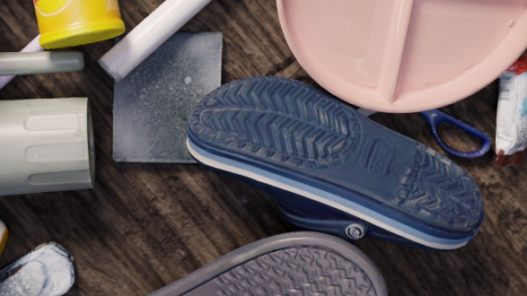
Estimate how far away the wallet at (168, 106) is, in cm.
73.1
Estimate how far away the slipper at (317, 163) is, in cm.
70.2
